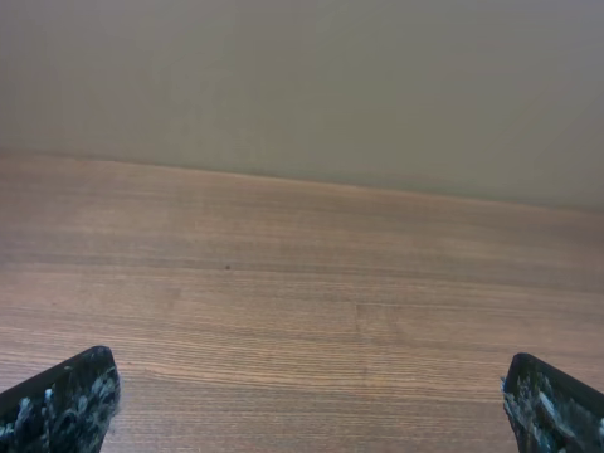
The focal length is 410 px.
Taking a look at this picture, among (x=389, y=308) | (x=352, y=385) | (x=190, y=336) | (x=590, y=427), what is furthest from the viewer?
(x=389, y=308)

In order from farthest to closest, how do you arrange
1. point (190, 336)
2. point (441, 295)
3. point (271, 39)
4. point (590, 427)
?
point (271, 39) > point (441, 295) > point (190, 336) > point (590, 427)

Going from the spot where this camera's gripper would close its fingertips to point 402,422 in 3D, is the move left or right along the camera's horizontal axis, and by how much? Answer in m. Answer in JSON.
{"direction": "right", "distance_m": 0.068}

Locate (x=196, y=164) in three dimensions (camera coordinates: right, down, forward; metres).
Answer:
(-0.160, -0.095, 0.630)

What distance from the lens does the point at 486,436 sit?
27.8 cm

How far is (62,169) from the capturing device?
57.1cm

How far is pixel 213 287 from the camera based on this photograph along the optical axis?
1.268 feet

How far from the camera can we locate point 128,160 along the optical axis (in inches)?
24.54

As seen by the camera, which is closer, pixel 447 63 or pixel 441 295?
pixel 441 295

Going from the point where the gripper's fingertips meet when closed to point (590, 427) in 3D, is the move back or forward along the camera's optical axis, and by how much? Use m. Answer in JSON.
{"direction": "back", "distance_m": 0.029}

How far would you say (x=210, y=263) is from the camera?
0.420m

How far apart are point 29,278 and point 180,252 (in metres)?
0.133

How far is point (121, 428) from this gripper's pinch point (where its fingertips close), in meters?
0.220

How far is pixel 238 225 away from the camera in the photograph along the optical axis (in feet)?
1.613

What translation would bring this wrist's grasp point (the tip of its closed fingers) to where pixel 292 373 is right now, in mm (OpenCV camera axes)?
(-10, 78, 215)

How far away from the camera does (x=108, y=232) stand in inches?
17.64

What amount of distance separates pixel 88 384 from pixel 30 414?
1.6cm

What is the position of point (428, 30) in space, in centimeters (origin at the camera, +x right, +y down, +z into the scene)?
(16.8, -26.0, 53.4)

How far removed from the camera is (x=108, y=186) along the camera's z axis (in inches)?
21.34

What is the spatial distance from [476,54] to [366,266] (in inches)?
13.48

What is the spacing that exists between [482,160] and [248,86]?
373mm

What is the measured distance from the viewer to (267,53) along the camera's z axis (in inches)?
21.66

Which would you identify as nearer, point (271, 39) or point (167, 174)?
point (271, 39)

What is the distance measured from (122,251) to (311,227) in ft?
0.703

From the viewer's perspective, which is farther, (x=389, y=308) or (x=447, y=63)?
(x=447, y=63)

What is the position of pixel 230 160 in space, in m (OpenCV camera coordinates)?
(-0.108, -0.101, 0.628)

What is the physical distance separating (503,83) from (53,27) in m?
0.610
